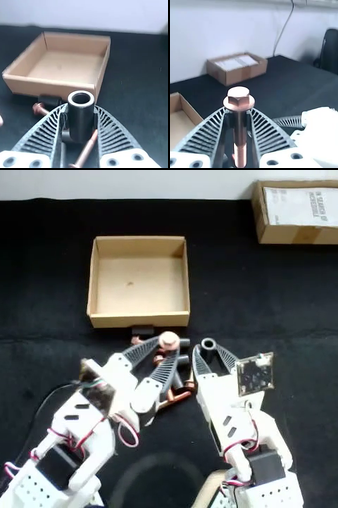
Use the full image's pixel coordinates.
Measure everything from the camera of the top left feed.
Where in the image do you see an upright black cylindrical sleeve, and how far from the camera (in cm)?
(80, 116), 11.0 cm

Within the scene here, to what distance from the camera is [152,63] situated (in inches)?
13.24

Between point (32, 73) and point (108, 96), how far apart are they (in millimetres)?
164

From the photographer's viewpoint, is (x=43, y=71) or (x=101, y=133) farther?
(x=43, y=71)

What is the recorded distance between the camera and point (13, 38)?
0.472 meters

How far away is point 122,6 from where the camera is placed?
408mm

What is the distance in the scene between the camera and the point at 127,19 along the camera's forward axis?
425mm

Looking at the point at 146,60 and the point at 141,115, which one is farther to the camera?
the point at 146,60

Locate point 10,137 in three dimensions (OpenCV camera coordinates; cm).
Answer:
(-10.8, 7.9, 23.7)

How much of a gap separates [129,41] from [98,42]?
0.357 ft

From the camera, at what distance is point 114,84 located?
299 mm

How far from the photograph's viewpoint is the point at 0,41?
0.469 m

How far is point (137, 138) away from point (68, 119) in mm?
139

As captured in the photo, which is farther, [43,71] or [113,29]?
[113,29]

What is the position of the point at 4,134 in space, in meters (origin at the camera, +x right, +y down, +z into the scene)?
(-0.120, 0.076, 0.242)

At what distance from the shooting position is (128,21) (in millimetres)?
426

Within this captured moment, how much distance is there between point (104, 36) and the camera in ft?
1.449

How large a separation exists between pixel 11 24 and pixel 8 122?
0.412m
